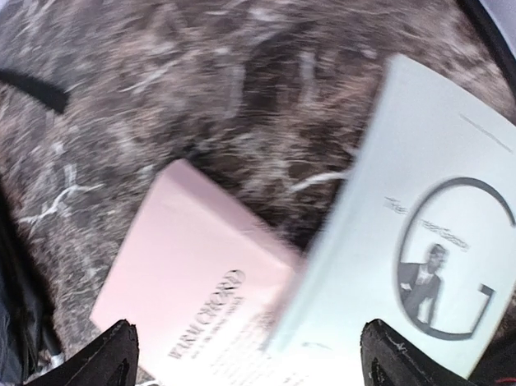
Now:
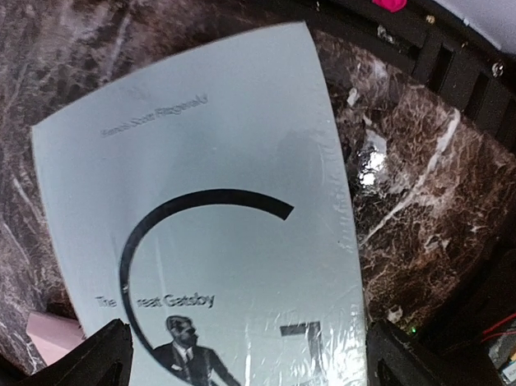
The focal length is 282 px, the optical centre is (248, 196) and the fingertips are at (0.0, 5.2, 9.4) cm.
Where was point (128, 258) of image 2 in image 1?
[440, 188]
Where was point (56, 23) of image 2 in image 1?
[438, 19]
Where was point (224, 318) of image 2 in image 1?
[463, 264]
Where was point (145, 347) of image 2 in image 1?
[396, 258]
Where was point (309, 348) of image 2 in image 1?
[482, 308]
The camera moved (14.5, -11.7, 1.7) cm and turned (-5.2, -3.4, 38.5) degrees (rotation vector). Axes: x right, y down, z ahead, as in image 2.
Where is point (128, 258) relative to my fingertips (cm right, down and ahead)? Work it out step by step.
Match in image 1: (440, 188)
Lens distortion: too large to triangulate
Estimated depth ≈ 11.6 cm
Right of the camera ≈ -5.3 cm
Down from the camera ≈ 2.7 cm
From the fingertips = (right, down, depth) - fingertips = (-5.3, 2.7, 11.6) - (0.0, 5.2, 9.4) = (-5.3, -2.5, 2.2) cm
Between the fingers? no
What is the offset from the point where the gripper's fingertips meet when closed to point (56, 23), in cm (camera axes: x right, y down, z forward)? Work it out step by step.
Match in image 1: (438, 19)
Lens distortion: too large to triangulate
Estimated depth ≈ 11.6 cm
Right of the camera ≈ -11.2 cm
Down from the camera ≈ -10.1 cm
From the fingertips = (right, down, depth) - fingertips = (-11.2, -10.1, 11.6) - (0.0, 5.2, 9.4) = (-11.2, -15.3, 2.2) cm
Between the fingers? no
